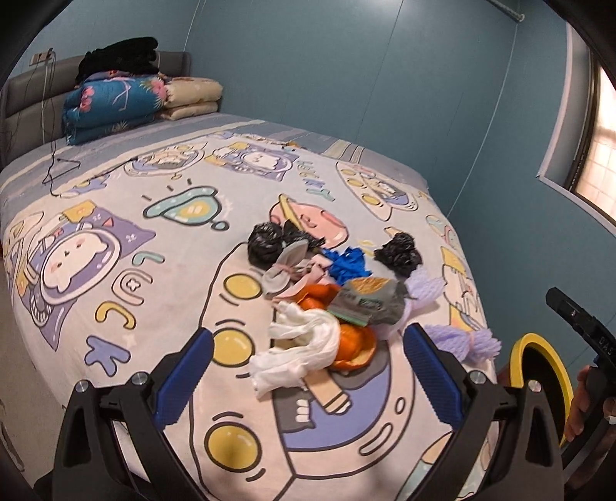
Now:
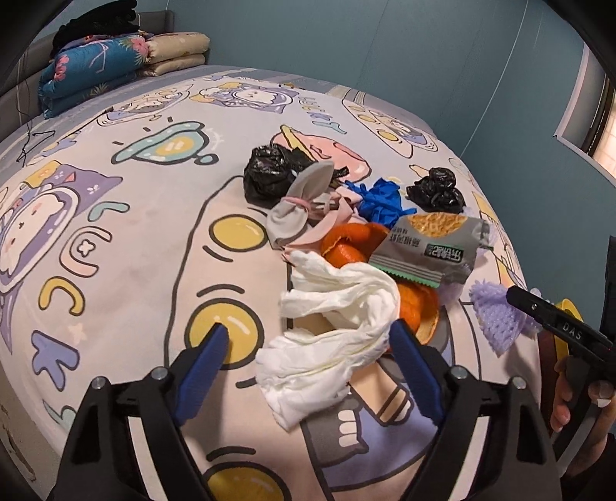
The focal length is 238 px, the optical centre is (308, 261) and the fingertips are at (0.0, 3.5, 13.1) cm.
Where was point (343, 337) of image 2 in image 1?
[298, 349]
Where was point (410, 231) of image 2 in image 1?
[351, 290]
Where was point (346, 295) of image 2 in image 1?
[305, 326]
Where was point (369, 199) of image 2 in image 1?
[337, 264]
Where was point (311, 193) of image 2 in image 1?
[293, 261]
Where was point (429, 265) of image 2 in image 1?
[361, 312]
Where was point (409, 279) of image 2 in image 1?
[350, 321]
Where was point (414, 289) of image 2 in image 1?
[354, 328]
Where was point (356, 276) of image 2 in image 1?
[312, 316]
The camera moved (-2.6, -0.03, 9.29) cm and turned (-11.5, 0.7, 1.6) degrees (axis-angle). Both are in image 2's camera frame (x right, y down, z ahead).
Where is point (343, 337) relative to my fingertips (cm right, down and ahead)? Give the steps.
Match in image 1: (298, 349)
Lens distortion: small
With the camera's turn undone = (298, 349) rotated by (11.5, -0.7, -1.6) degrees = (297, 298)
Disparity in x = 297 - 343 = -46 px
Pixels from centre = 297 - 308 = -11 px
Depth = (focal length × move right - pixels from centre × move ahead) / disparity = (238 × (-2.6) - (-11) × 9.29) / (-46) = (-618.8 - (-102.19)) / (-46) = -516.61 / (-46) = 11.2 cm
Right of the camera = (x - centre x) × depth / focal length = (343 - 308) × 11.2 / 238 = 1.6 cm
Down from the camera = (y - centre y) × depth / focal length = (337 - 261) × 11.2 / 238 = 3.6 cm
From the fingertips = (right, down, depth) - fingertips = (1.6, 3.6, 11.2) - (0.0, 3.5, 13.1) = (1.6, 0.1, -1.9) cm
Between the fingers? yes
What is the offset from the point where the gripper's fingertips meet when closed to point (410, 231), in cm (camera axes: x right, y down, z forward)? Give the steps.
Match in image 1: (351, 290)
Lens distortion: too large to triangulate
Depth ≈ 14.6 cm
Right of the camera ≈ 6.7 cm
Down from the camera ≈ -2.0 cm
From the fingertips = (right, down, depth) - fingertips = (6.7, -2.0, 14.6) - (0.0, 3.5, 13.1) = (6.7, -5.5, 1.5) cm
Between the fingers? no
